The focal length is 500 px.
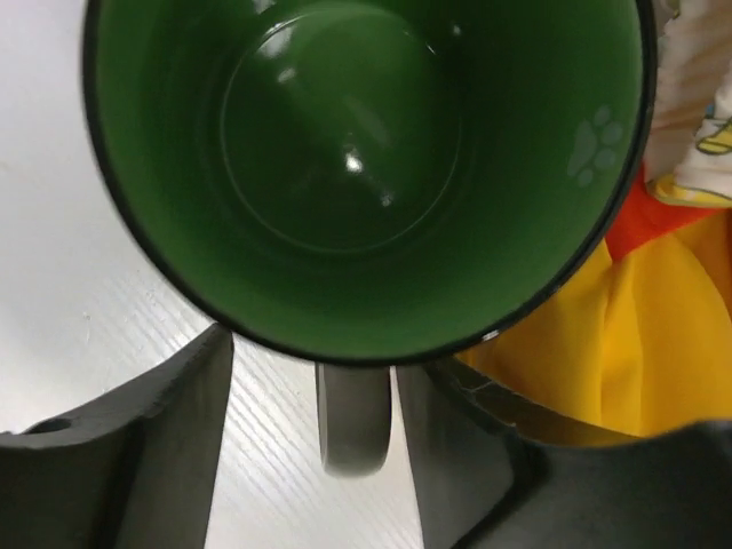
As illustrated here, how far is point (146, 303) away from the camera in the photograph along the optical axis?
199mm

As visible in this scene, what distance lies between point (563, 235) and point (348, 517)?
0.181 meters

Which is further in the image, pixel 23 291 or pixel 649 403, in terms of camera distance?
pixel 23 291

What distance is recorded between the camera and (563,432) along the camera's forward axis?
7.2 cm

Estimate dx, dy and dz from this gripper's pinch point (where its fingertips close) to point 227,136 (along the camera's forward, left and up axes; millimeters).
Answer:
(11, 29, 63)

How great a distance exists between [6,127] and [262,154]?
10.8cm

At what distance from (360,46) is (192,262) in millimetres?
113

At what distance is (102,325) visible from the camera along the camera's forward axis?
199 millimetres

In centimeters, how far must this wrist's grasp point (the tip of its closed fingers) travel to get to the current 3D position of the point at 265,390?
7.7

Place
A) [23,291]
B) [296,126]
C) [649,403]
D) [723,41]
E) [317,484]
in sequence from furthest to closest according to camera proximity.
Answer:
[317,484]
[23,291]
[296,126]
[649,403]
[723,41]

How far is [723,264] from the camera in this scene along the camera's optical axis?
13.3 centimetres

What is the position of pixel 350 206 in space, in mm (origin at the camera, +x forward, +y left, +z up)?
(176, 6, 24)

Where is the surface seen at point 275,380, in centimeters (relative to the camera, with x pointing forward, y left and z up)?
(21.2, 4.0, -4.6)

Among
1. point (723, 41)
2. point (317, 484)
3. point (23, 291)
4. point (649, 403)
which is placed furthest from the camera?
point (317, 484)

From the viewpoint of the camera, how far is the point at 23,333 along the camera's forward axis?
19.6cm

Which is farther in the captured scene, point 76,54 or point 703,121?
point 76,54

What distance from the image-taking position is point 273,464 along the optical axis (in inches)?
8.65

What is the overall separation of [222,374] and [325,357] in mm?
45

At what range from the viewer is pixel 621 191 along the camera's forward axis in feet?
0.314

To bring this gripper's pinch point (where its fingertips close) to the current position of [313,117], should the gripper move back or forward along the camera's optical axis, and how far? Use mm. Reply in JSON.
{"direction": "forward", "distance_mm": 23}

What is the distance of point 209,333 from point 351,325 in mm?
44

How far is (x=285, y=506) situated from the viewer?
0.224 m

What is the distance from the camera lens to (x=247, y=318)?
94 millimetres

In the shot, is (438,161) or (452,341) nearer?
(452,341)

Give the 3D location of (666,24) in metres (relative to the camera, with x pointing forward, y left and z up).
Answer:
(0.098, -0.056, 0.047)

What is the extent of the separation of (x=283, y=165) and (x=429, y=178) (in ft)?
0.171

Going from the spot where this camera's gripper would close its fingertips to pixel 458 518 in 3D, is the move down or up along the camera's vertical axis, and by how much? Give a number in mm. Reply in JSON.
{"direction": "down", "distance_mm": 24}
